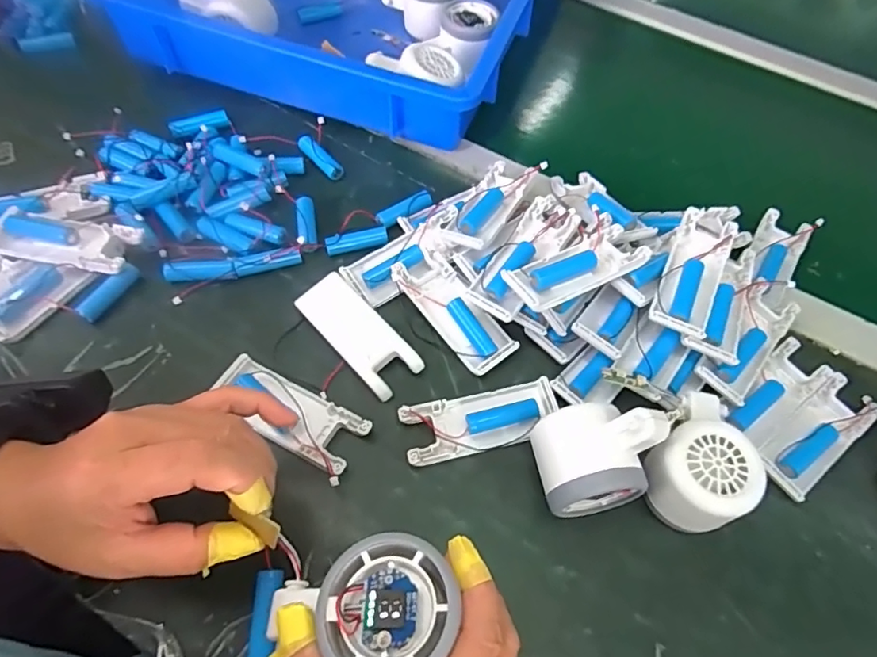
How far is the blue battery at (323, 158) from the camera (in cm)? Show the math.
Edge pixels: (299, 137), (341, 178)
Actual size ≈ 5.2 cm
Size in pixels = sqrt((341 - 299)^2 + (178 - 137)^2) = 59 px
Focal length ≈ 540 px
Depth = focal length * actual size / size in pixels = 540 * 5.2 / 59 = 47.6 cm
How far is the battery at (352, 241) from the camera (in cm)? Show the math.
Edge pixels: (325, 247), (387, 234)
Actual size ≈ 5.2 cm
Size in pixels = sqrt((387 - 325)^2 + (247 - 234)^2) = 63 px
Depth = focal length * actual size / size in pixels = 540 * 5.2 / 63 = 44.6 cm
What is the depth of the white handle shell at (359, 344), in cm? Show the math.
Edge pixels: (301, 295), (392, 395)
Actual size ≈ 9.8 cm
Size in pixels = sqrt((392 - 301)^2 + (395 - 295)^2) = 135 px
Depth = focal length * actual size / size in pixels = 540 * 9.8 / 135 = 39.2 cm
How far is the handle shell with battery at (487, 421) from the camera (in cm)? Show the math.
Edge pixels: (401, 422), (553, 390)
Actual size ≈ 10.5 cm
Size in pixels = sqrt((553 - 401)^2 + (422 - 390)^2) = 155 px
Depth = focal length * actual size / size in pixels = 540 * 10.5 / 155 = 36.6 cm
